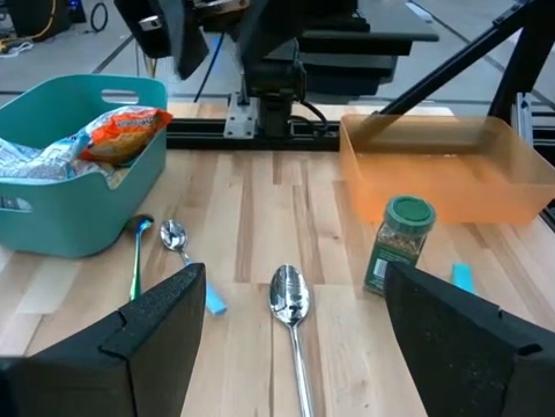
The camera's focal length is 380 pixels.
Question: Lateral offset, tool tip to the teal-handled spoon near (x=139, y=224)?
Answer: The lateral offset of the teal-handled spoon near (x=139, y=224) from the gripper fingertips is 16.3 cm to the left.

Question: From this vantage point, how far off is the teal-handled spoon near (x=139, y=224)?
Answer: The distance from the camera to the teal-handled spoon near (x=139, y=224) is 46.2 cm.

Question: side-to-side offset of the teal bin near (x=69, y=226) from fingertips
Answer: In the left-right direction, the teal bin is displaced from the claw by 21.2 cm to the left.

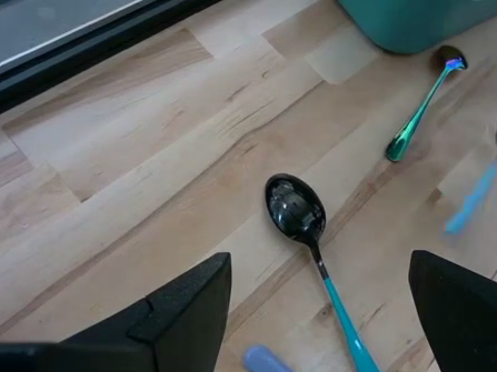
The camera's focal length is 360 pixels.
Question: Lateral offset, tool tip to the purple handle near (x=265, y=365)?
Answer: The lateral offset of the purple handle near (x=265, y=365) from the gripper fingertips is 2.6 cm to the left.

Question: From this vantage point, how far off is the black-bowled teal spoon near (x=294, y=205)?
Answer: The distance from the camera to the black-bowled teal spoon near (x=294, y=205) is 27.9 cm.

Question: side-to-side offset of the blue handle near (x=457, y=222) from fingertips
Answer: In the left-right direction, the blue handle near (x=457, y=222) is displaced from the claw by 13.8 cm to the right.

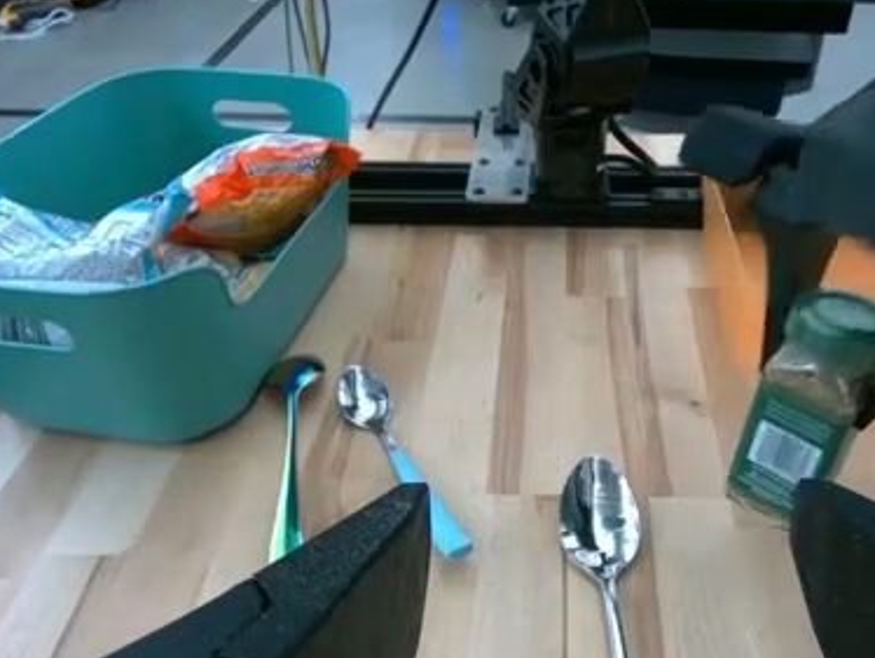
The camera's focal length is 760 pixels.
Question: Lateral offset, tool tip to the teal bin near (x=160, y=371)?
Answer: The lateral offset of the teal bin from the gripper fingertips is 20.8 cm to the left.

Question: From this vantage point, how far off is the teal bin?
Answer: The distance from the camera to the teal bin is 38.6 cm.

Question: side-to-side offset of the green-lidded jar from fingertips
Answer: In the left-right direction, the green-lidded jar is displaced from the claw by 11.0 cm to the right.

